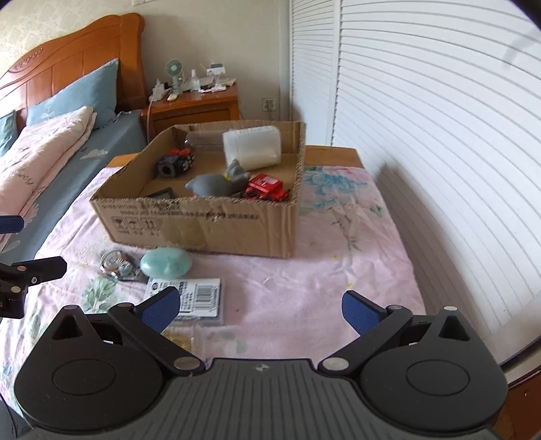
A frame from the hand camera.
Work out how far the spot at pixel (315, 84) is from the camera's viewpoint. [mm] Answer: 925 millimeters.
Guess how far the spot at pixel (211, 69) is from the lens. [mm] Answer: 1055 millimeters.
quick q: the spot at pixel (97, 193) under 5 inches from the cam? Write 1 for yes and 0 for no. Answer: 0
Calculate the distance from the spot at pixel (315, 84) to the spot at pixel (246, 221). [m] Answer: 0.950 meters.
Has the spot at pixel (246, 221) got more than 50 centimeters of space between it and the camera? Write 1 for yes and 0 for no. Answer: 0
